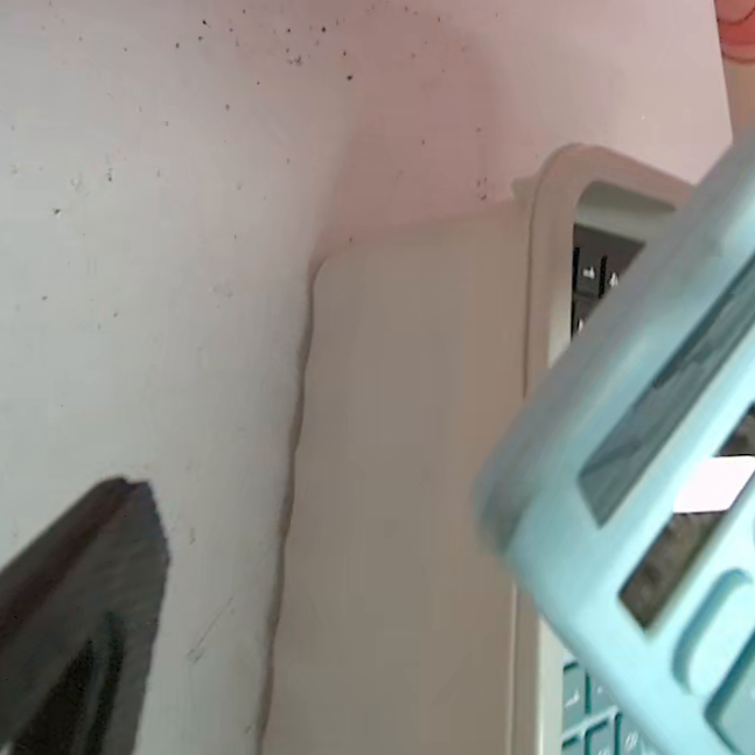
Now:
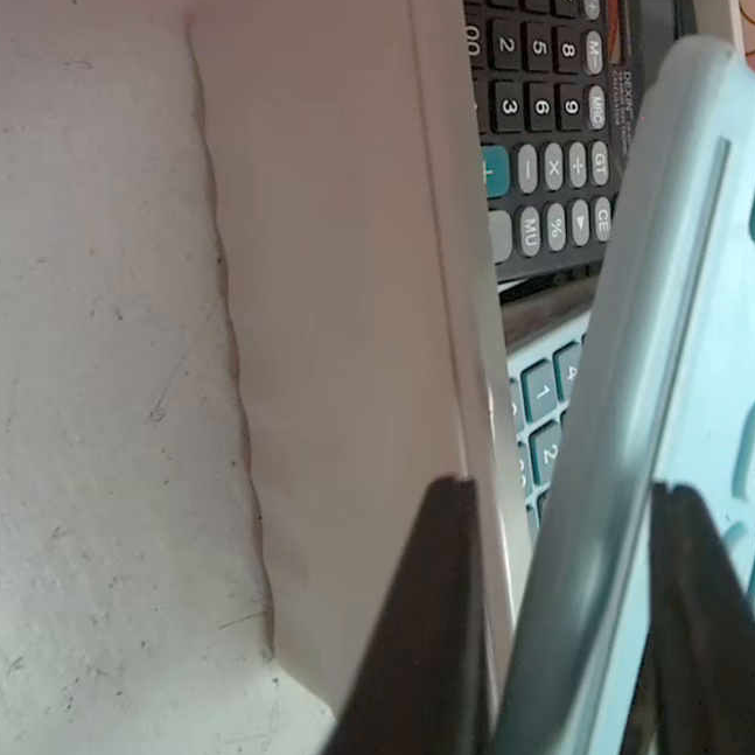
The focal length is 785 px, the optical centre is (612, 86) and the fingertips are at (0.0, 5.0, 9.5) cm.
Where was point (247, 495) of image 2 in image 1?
out of view
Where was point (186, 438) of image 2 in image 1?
[214, 687]
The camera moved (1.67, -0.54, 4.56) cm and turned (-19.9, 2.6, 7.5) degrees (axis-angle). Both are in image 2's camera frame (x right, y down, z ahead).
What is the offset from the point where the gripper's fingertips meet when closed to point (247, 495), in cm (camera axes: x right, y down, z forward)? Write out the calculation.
In image 1: out of view, so can't triangulate
Estimated depth ~ 29.3 cm
Right of the camera ~ -13.7 cm
Down from the camera ~ 14.3 cm
From the fingertips = (right, down, depth) - fingertips = (-13.7, 14.3, 29.3) - (0.0, 5.0, 9.5) = (-13.7, 9.3, 19.8) cm
Between the fingers? no
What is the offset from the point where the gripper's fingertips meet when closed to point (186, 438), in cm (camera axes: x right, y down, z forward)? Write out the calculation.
In image 1: (214, 687)
Lens distortion: small, but non-square pixels can throw off triangulation
Estimated depth ~ 27.5 cm
Right of the camera ~ -15.0 cm
Down from the camera ~ 11.6 cm
From the fingertips = (right, down, depth) - fingertips = (-15.0, 11.6, 27.5) - (0.0, 5.0, 9.5) = (-15.0, 6.6, 18.0) cm
Between the fingers? no
